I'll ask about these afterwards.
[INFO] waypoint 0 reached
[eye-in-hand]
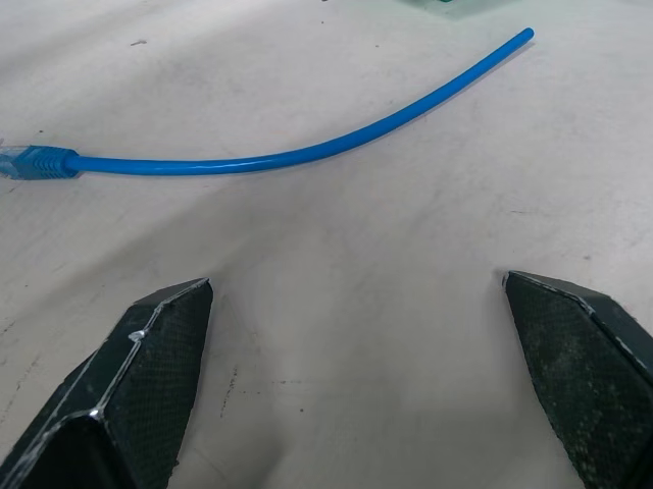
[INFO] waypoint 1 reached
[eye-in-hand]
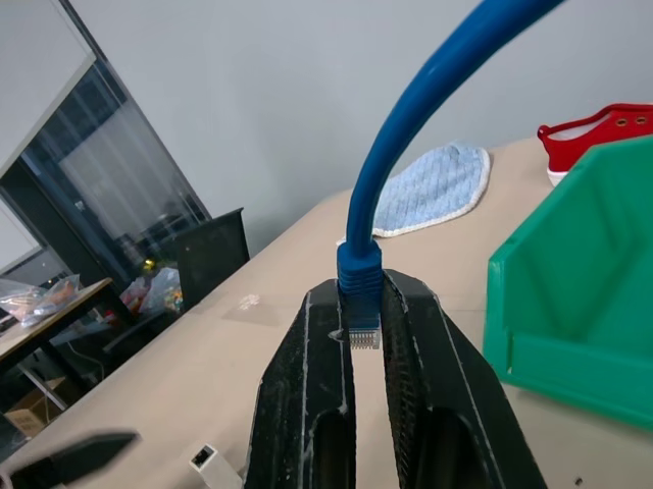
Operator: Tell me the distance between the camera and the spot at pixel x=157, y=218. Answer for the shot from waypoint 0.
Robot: 0.125 m
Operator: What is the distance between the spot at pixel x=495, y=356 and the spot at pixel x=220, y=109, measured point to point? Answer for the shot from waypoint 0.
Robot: 0.131 m
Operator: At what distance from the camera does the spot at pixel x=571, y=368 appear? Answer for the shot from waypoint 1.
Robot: 0.164 m
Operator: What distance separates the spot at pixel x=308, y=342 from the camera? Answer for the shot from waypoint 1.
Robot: 0.069 m
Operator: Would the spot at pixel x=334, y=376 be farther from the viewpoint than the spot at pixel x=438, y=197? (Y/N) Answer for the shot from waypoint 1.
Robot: N
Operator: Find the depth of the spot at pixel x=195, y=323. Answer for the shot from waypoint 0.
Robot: 0.086 m
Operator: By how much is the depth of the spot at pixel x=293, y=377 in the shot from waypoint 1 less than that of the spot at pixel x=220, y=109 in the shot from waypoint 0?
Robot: 0.096 m
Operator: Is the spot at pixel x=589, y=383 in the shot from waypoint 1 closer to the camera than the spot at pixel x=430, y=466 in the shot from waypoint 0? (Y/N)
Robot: N
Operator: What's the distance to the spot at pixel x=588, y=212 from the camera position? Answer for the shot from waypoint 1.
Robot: 0.233 m
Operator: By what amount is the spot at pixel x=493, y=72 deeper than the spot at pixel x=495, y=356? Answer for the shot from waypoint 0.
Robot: 0.070 m
